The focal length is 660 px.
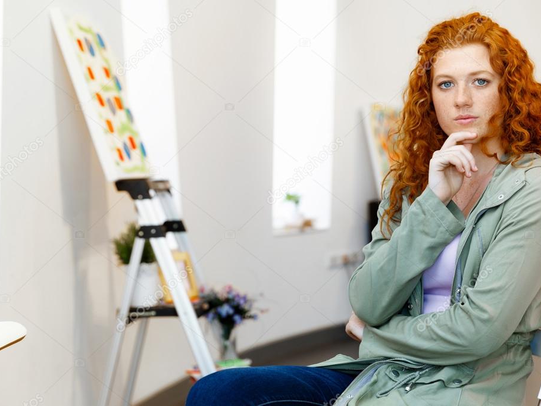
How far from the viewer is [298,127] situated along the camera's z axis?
4968mm

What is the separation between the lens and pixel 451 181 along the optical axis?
145 cm

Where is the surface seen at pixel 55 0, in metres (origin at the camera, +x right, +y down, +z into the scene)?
(-0.83, -0.78, 2.53)

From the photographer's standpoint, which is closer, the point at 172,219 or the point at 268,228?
the point at 172,219

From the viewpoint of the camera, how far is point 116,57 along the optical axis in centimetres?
314

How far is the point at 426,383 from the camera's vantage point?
1.35 m

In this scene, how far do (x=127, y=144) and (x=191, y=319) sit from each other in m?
0.75

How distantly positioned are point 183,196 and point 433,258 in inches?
94.1

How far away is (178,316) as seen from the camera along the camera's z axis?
257cm

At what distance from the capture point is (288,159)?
495cm

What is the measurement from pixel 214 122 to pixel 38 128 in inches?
63.5

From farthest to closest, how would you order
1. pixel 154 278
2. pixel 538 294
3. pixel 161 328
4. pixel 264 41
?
pixel 264 41
pixel 161 328
pixel 154 278
pixel 538 294

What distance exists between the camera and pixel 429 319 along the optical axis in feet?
4.51

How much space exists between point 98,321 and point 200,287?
0.46m

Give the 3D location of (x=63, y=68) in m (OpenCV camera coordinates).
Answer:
(-0.81, -0.53, 2.57)

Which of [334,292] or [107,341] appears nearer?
[107,341]

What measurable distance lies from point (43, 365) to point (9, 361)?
0.87 ft

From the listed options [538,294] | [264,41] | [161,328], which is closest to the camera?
[538,294]

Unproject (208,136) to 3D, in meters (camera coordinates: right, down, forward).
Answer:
(-0.36, -0.39, 3.84)

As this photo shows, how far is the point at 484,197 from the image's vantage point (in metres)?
1.43

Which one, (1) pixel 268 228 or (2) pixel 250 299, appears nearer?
(2) pixel 250 299

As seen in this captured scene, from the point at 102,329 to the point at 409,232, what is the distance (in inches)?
74.4

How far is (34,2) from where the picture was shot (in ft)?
7.78
